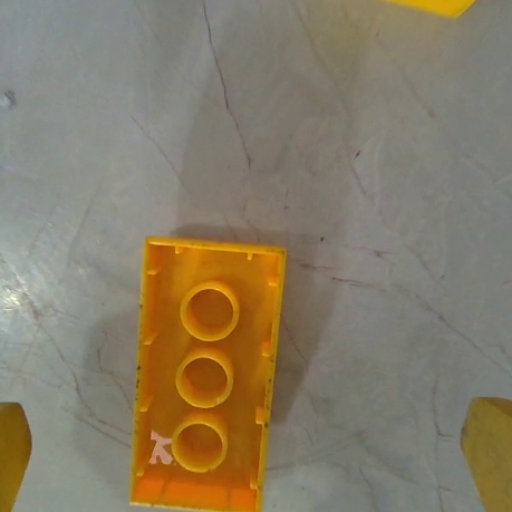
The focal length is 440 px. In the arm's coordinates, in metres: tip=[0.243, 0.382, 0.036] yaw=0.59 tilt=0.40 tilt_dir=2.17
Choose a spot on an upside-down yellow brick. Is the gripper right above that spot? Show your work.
Upside-down yellow brick: pixel (208, 380)
Going straight down, the gripper lands at: (244, 409)
Error right in the image ≈ -0.009 m
Error up in the image ≈ 0.007 m
Image right, in the arm's axes = (cos(yaw), sin(yaw)) = (cos(0.59), sin(0.59)) = (0.831, 0.556)
Image up, in the arm's axes = (-sin(yaw), cos(yaw)) = (-0.556, 0.831)
Move = error right * image right + error up * image up = -0.009 * (0.831, 0.556) + 0.007 * (-0.556, 0.831) = (-0.011, 0.001) m
Goal = tip + move = (0.243, 0.382) + (-0.011, 0.001) = (0.232, 0.383) m
Distance to move = sqrt((-0.011)^2 + 0.001^2) = 0.011 m
Lined up (within 0.02 m)? 0.011 < 0.02, so yes
